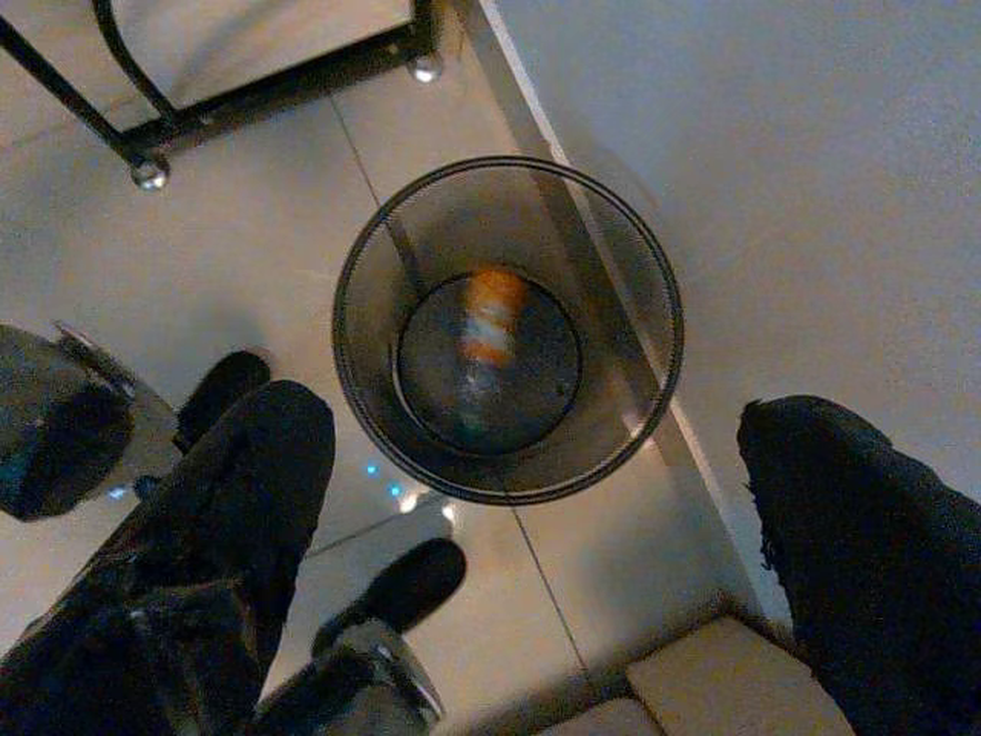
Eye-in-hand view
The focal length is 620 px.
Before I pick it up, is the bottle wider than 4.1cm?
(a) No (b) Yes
b

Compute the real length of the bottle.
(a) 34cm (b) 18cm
b

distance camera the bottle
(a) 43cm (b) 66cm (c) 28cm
b

